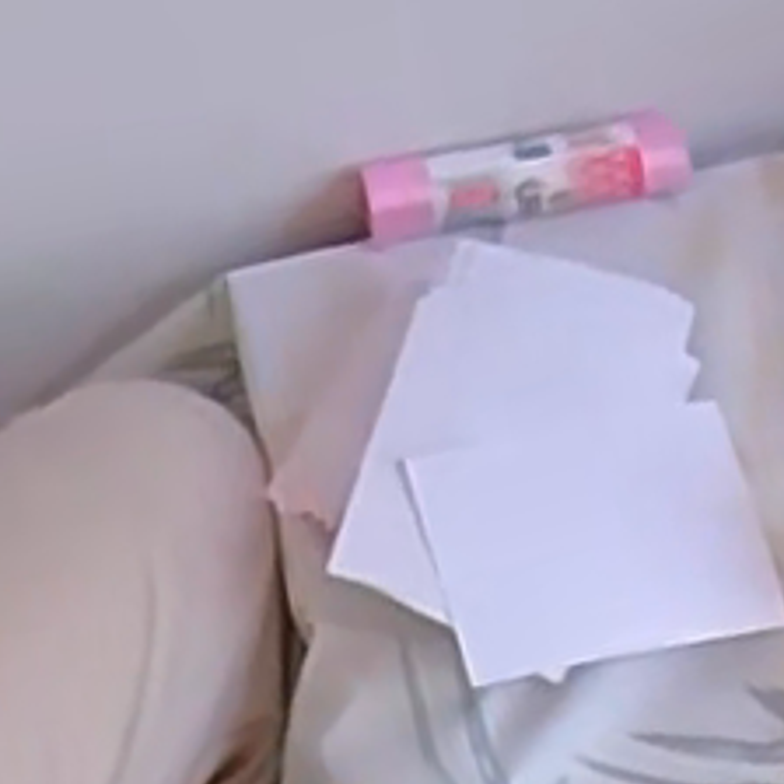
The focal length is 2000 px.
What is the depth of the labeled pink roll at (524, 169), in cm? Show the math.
Edges: (364, 205), (686, 148)
True size ≈ 11.9 cm
Size in pixels = √((686 − 364)² + (205 − 148)²) = 327 px
Depth = focal length × true size / size in pixels = 2000 × 11.9 / 327 = 72.8 cm
